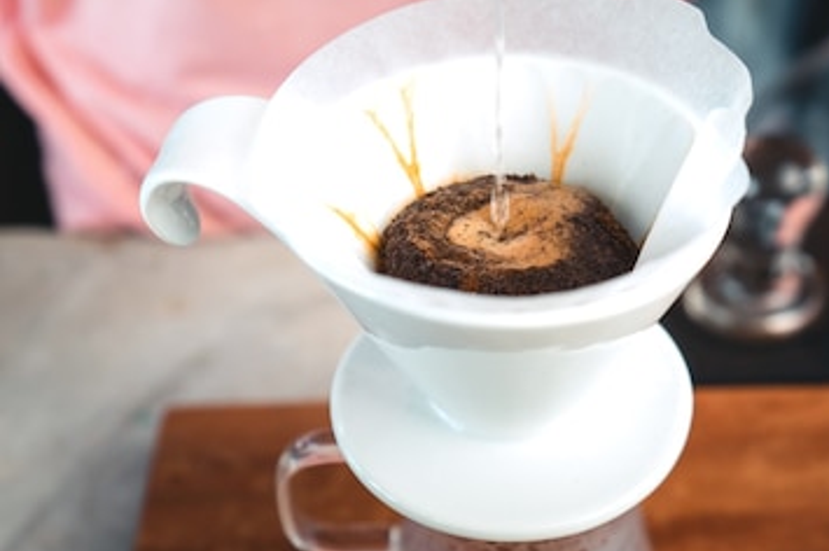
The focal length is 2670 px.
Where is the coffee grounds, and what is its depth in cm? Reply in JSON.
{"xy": [510, 248], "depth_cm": 68.3}
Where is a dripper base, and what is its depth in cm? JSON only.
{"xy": [519, 465], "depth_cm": 70.8}
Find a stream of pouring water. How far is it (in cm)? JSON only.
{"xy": [500, 45], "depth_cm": 68.8}
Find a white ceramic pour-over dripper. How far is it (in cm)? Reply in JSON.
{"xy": [442, 129], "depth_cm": 70.4}
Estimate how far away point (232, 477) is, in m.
0.870
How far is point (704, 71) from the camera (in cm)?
67.8
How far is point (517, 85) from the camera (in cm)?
70.0
